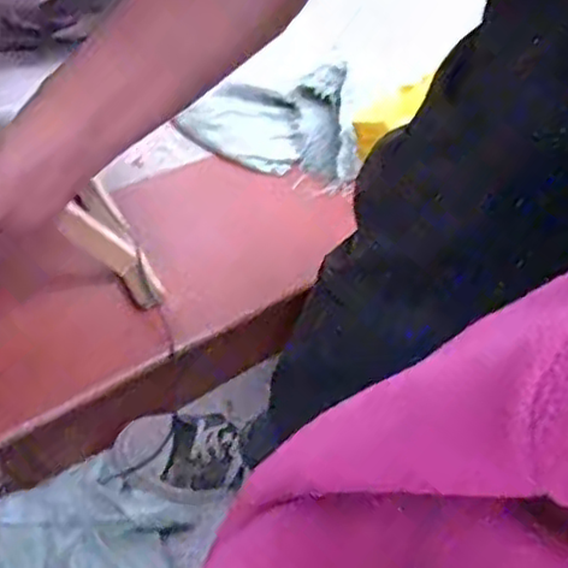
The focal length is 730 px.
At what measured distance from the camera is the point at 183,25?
16.61 inches

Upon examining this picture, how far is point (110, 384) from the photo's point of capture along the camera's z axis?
82.0 cm

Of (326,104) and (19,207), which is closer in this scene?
(19,207)

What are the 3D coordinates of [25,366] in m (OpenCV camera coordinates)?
(-0.274, 0.087, 0.780)

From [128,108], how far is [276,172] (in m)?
0.620

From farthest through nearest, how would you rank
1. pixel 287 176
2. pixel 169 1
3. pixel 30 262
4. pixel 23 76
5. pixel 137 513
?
pixel 287 176
pixel 30 262
pixel 137 513
pixel 23 76
pixel 169 1

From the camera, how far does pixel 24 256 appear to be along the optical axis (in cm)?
77.8

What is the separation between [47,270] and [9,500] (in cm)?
23.7

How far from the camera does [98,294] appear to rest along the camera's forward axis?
32.16 inches

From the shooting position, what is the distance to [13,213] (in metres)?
0.442

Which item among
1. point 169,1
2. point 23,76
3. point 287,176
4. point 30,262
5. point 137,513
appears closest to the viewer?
point 169,1

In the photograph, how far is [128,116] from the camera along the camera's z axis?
1.474ft

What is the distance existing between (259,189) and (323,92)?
176 mm

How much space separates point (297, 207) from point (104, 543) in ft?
1.832

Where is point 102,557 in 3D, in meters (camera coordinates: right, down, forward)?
(-0.162, 0.244, 0.658)

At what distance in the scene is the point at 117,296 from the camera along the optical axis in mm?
826

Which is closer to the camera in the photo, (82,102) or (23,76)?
(82,102)

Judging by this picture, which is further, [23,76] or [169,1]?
[23,76]

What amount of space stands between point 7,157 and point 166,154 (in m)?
0.655

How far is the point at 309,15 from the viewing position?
1.311m

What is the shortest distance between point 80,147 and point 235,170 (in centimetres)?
63.2

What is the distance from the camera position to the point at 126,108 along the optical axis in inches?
17.59

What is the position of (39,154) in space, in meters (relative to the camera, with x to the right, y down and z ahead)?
(-0.147, -0.078, 0.438)
